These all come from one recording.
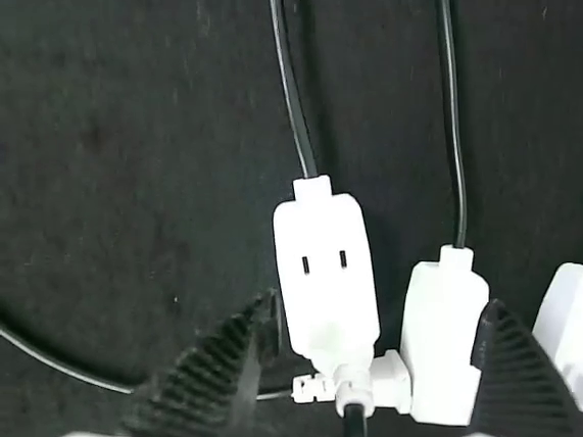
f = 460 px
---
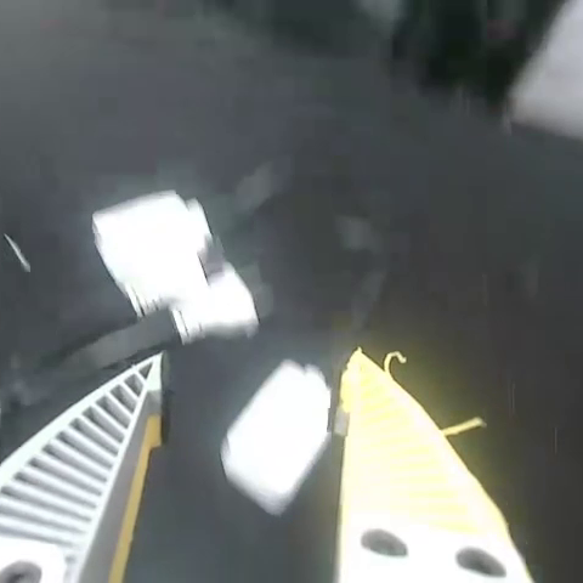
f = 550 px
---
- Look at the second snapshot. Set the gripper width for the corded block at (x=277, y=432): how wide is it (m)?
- 0.038 metres.
